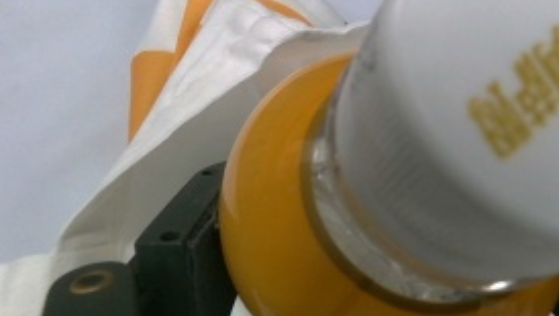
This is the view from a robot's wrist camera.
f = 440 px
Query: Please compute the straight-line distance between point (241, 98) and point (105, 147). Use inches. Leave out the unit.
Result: 5.5
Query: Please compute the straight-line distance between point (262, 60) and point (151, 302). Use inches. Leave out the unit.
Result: 4.1
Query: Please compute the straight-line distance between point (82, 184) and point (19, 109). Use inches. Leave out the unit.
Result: 2.3
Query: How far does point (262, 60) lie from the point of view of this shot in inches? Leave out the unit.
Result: 6.2
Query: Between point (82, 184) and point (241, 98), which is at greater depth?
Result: point (82, 184)
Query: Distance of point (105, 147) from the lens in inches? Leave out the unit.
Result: 10.6
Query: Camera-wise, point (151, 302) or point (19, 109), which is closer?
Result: point (151, 302)
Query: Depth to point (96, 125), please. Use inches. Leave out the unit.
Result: 10.8
